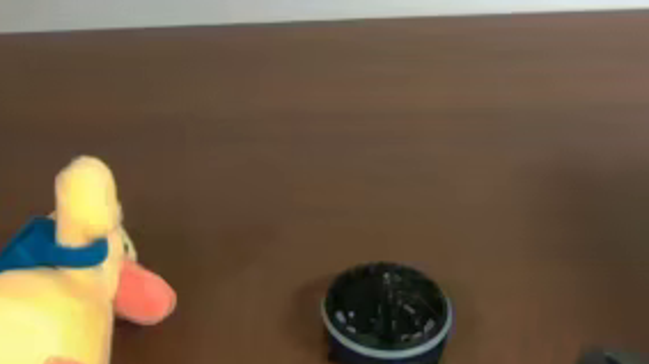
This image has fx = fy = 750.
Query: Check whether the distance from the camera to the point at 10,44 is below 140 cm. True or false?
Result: True.
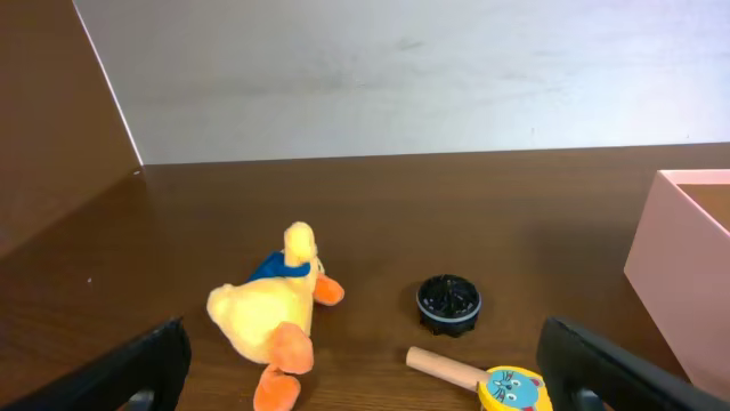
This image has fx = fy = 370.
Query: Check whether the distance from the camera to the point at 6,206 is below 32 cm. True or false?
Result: False.
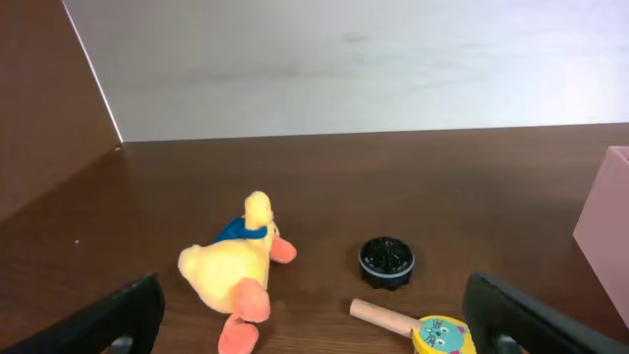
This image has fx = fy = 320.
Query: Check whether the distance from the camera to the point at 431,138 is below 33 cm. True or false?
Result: False.
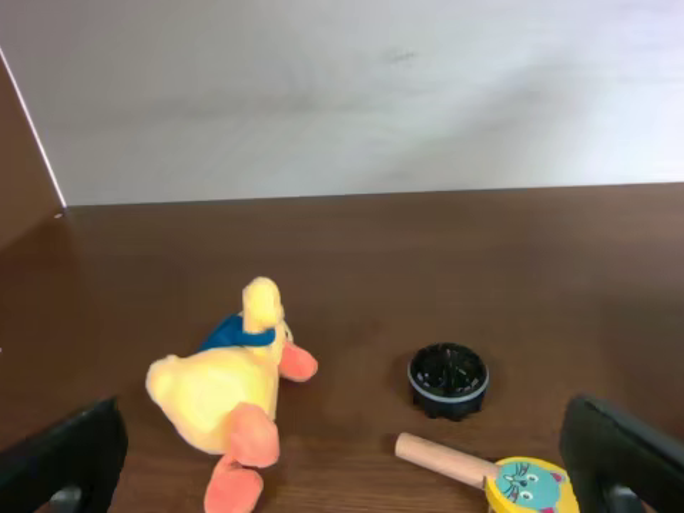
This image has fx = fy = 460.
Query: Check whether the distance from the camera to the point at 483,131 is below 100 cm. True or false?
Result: True.
